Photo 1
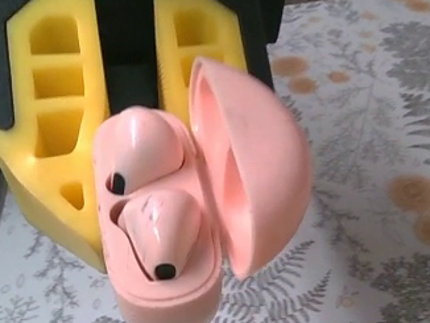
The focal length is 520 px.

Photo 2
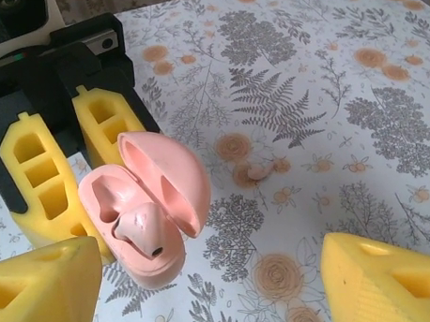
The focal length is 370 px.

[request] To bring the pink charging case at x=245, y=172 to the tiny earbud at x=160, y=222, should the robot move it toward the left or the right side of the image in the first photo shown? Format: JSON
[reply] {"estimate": "left"}
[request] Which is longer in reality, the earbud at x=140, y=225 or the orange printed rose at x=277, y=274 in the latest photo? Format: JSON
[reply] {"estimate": "orange printed rose"}
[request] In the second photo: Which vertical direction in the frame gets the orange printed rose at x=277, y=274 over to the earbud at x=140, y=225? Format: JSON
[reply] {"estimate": "up"}
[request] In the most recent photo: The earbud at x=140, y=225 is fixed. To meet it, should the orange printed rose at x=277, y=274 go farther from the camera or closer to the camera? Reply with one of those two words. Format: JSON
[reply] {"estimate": "closer"}
